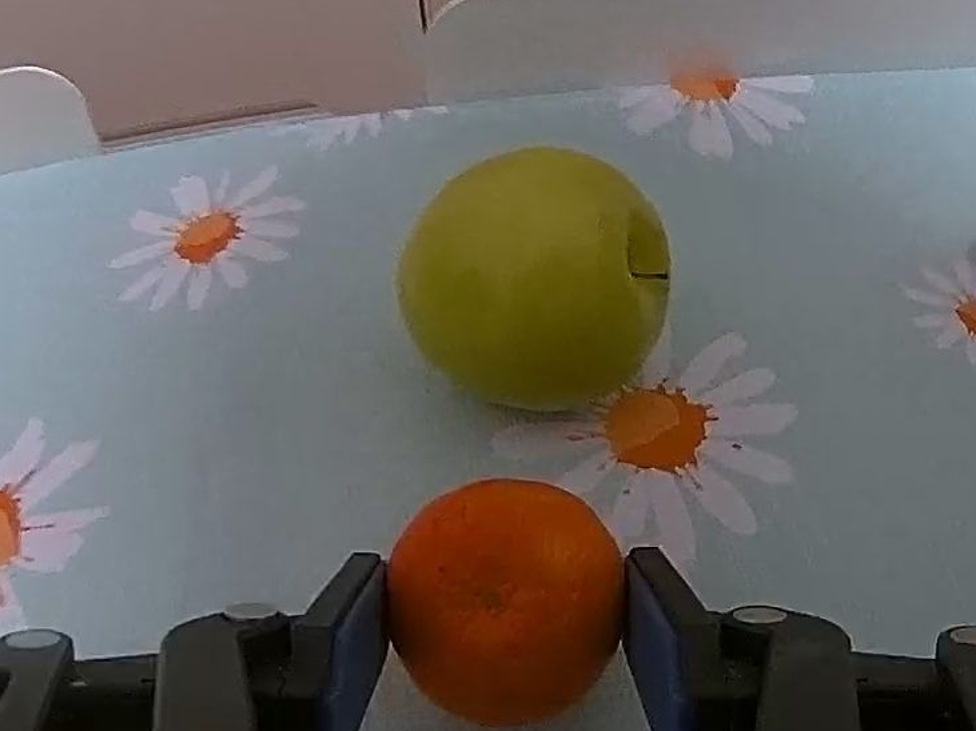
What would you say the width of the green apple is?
approx. 2 inches
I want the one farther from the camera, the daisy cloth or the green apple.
the daisy cloth
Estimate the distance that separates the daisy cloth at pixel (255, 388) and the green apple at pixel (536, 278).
approx. 3 inches
